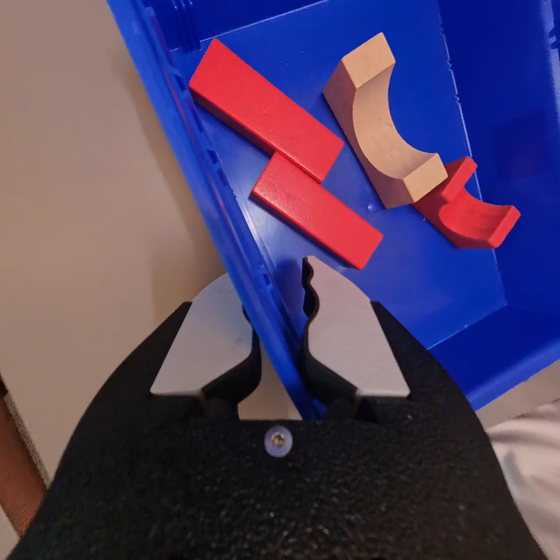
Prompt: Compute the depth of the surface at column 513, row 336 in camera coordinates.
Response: 0.182 m.

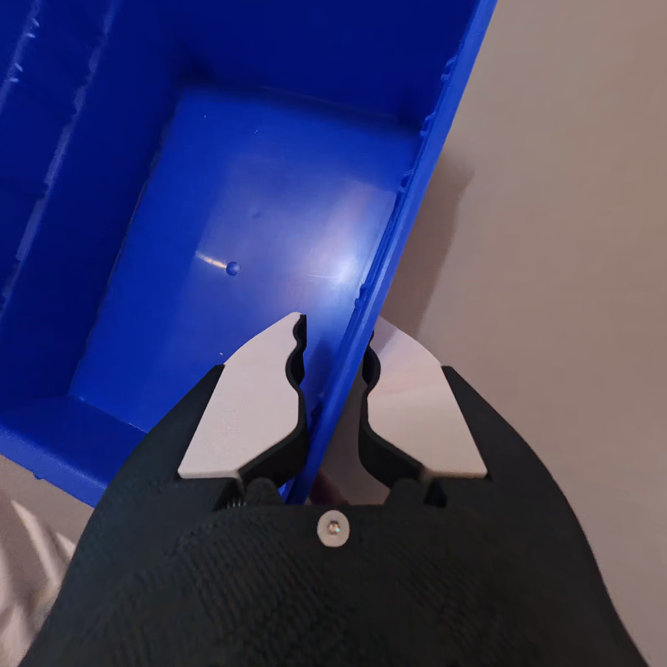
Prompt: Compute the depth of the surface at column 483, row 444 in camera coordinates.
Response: 0.069 m.

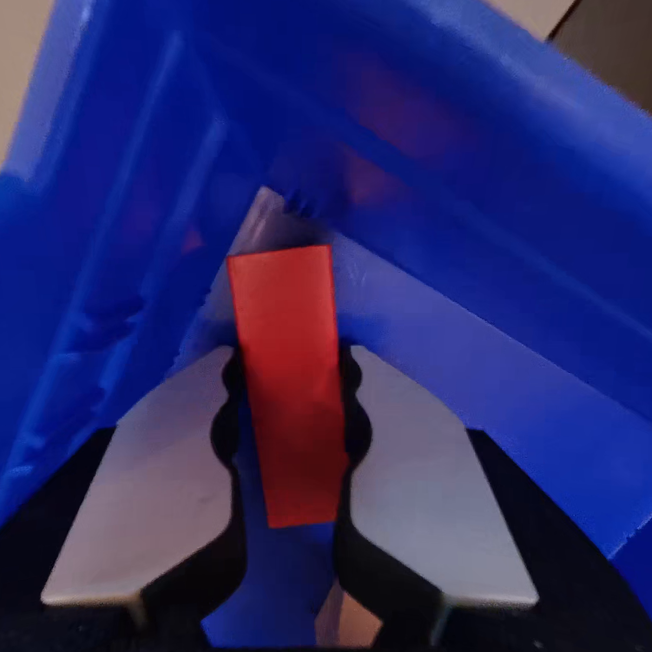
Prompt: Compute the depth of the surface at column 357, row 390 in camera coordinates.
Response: 0.104 m.

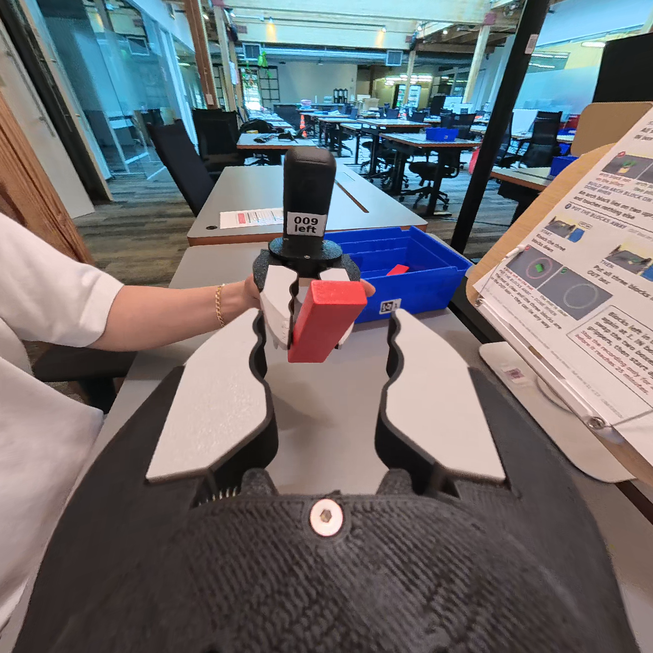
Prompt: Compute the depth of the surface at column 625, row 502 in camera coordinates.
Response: 0.290 m.

